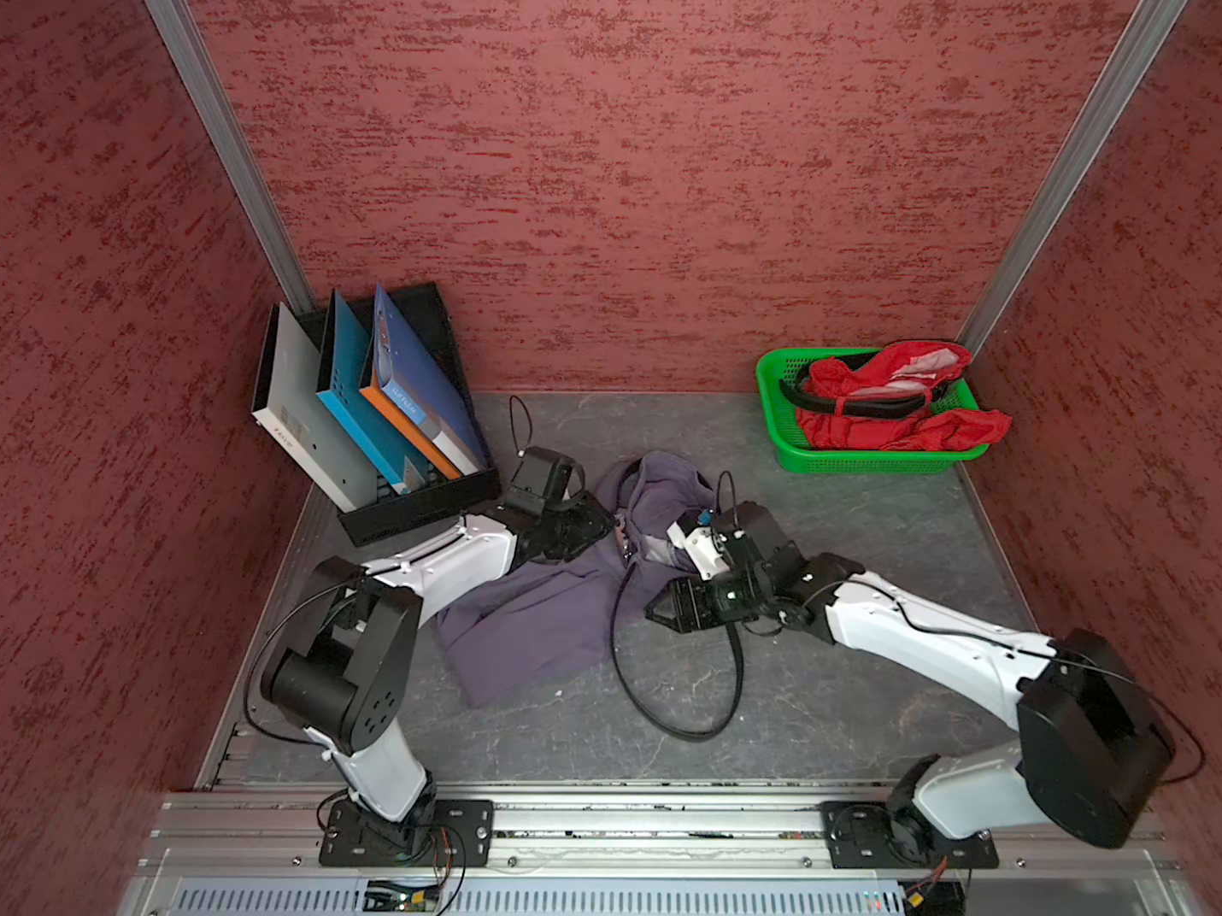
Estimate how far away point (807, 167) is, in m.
0.907
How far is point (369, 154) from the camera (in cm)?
89.8
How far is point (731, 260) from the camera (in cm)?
103.0
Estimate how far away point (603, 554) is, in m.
0.966
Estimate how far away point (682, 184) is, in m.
0.923
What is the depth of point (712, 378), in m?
1.239
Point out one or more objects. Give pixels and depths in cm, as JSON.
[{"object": "grey white book", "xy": [288, 408], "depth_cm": 82.7}, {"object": "red garment", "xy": [821, 376], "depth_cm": 119.3}, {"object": "blue orange book", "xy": [406, 390], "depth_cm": 84.4}]
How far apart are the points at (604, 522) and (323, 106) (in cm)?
68.7
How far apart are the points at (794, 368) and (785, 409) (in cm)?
8.1
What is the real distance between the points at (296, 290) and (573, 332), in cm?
47.7
